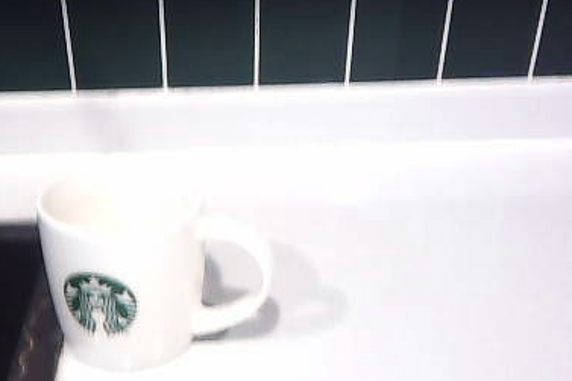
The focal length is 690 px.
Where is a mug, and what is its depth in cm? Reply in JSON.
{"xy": [102, 264], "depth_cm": 33.0}
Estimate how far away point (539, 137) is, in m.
0.598
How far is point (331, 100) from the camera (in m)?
0.578
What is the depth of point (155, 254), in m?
0.331
